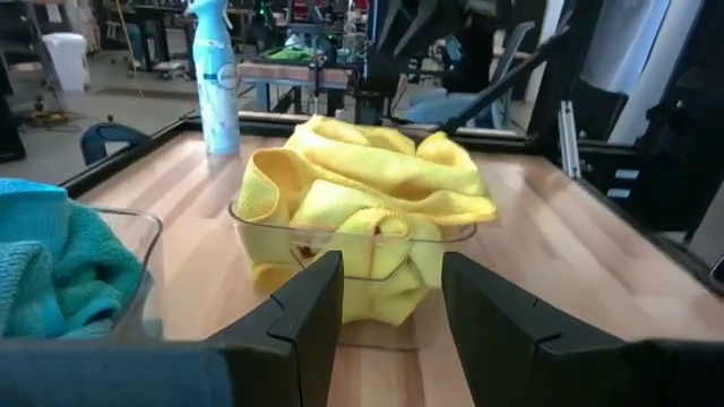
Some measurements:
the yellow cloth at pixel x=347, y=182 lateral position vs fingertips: 2.2 cm left
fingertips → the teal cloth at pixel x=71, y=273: 16.5 cm
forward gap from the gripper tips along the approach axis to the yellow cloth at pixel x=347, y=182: 13.7 cm
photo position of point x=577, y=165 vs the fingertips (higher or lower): higher
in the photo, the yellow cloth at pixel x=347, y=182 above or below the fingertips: above
